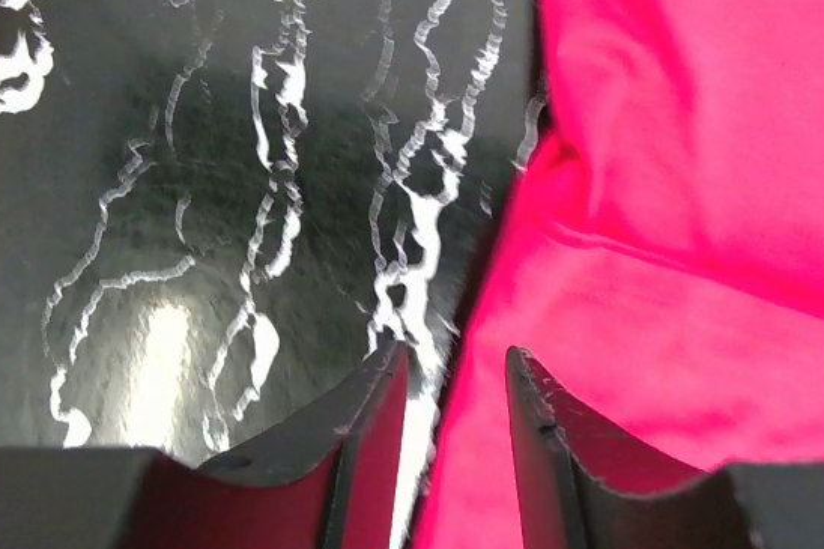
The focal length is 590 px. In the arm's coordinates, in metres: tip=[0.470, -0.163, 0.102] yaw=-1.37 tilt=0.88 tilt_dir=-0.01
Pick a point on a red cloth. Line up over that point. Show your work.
Red cloth: pixel (721, 253)
Going straight down, the gripper lands at: (404, 334)
Error right in the picture ~ 0.133 m
Error up in the picture ~ 0.034 m
Picture right, in the arm's axes = (cos(yaw), sin(yaw)) = (cos(-1.37), sin(-1.37)) = (0.199, -0.980)
Picture up, in the arm's axes = (-sin(yaw), cos(yaw)) = (0.980, 0.199)
Move = error right * picture right + error up * picture up = 0.133 * (0.199, -0.980) + 0.034 * (0.980, 0.199) = (0.060, -0.124) m
Target = tip + move = (0.470, -0.163) + (0.060, -0.124) = (0.530, -0.287) m
Length of the move = sqrt(0.060**2 + (-0.124)**2) = 0.138 m
Lined up already (within 0.02 m)? 0.138 >= 0.02, so no
